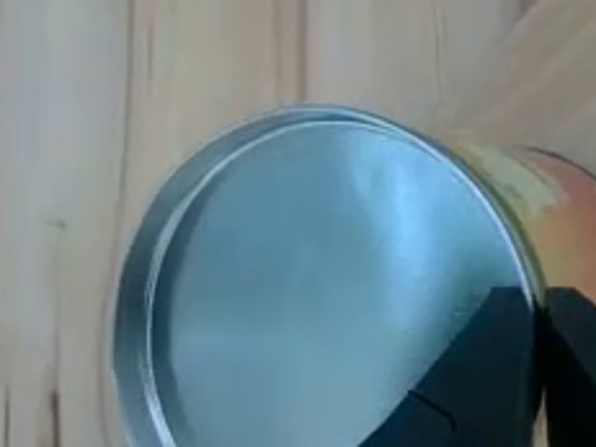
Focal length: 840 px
point (581, 151) distance to camera: 196 millimeters.
closer: point (331, 445) or point (101, 65): Point (331, 445).
estimated depth of point (514, 130): 204 millimeters.
point (514, 419) vs point (339, 440) nearer: Point (514, 419).
line length point (514, 130) to point (101, 65): 172 millimeters.
